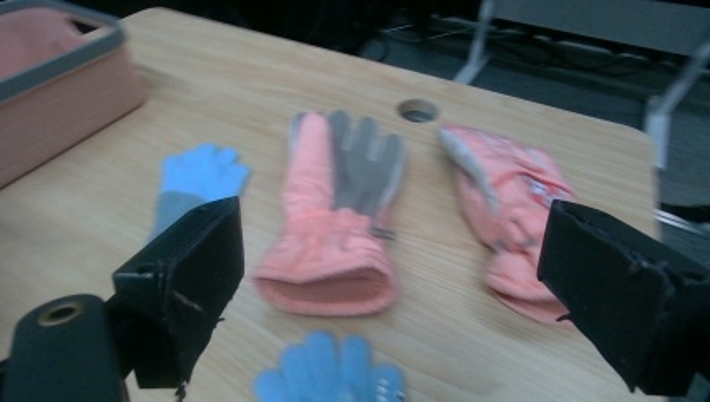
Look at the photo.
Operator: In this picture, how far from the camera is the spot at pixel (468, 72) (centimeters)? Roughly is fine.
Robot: Approx. 162 centimeters
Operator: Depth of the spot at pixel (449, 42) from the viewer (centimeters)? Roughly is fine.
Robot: Approx. 188 centimeters
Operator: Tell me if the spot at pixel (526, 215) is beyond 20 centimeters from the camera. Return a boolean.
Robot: True
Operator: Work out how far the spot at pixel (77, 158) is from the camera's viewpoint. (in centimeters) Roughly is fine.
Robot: Approx. 38 centimeters
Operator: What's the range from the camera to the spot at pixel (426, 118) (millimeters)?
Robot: Approx. 428 millimeters
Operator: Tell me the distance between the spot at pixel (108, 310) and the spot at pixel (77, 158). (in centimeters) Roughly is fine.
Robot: Approx. 41 centimeters
